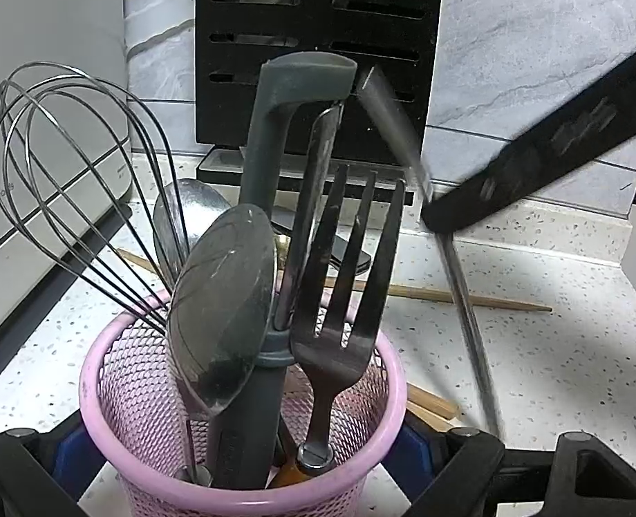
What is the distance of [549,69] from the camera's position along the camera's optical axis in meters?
0.323

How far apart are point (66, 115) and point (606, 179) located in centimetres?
39.1

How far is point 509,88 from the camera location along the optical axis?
1.094ft

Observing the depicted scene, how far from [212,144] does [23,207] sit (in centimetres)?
16.4

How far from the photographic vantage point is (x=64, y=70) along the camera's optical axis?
249mm

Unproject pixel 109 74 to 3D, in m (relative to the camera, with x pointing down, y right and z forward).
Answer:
(-0.125, -0.135, 0.307)

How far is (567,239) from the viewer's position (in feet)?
1.280

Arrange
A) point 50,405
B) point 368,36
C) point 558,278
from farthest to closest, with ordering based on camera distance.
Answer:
point 558,278 > point 368,36 > point 50,405

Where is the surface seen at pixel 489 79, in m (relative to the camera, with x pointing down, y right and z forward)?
(-0.126, 0.123, 0.333)

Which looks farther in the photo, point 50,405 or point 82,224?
point 82,224

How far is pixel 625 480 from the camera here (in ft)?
0.249

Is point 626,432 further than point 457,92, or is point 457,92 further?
point 457,92

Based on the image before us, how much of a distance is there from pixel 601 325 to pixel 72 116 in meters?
0.359

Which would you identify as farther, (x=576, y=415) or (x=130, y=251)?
(x=130, y=251)

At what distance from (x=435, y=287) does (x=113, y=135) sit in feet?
0.765

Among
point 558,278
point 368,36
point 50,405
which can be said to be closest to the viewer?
point 50,405

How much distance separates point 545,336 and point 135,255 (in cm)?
26.6

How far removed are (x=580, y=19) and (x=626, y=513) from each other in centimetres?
34.3

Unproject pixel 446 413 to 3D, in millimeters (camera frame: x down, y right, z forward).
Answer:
(72, 62, 230)

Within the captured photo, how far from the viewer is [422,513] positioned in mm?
74

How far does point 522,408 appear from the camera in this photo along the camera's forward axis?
23.7 centimetres

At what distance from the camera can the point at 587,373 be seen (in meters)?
0.263

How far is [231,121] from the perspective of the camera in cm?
32.3
